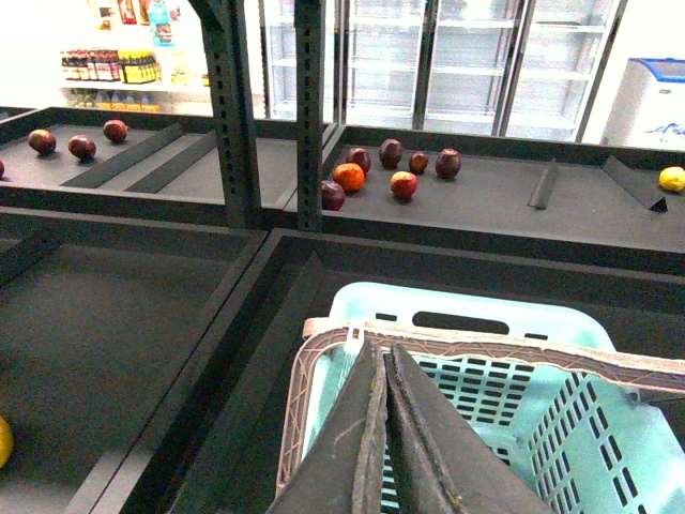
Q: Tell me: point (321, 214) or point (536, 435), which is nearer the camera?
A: Point (536, 435).
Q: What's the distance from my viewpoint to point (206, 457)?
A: 507 mm.
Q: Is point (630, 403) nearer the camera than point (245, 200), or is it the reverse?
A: Point (630, 403).
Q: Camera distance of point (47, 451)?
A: 526 mm.
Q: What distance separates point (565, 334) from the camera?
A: 464 mm.
